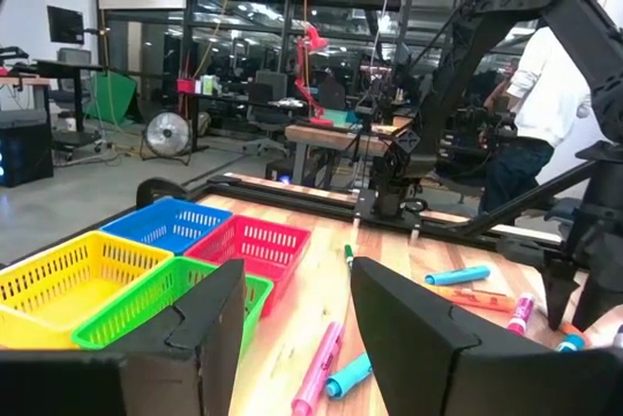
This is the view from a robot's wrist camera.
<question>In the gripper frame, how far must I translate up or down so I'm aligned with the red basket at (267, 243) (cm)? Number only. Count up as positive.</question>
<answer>-16.6</answer>
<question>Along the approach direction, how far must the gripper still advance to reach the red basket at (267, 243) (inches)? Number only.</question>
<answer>15.1</answer>
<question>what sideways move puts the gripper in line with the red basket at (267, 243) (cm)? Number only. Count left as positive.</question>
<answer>1.3</answer>
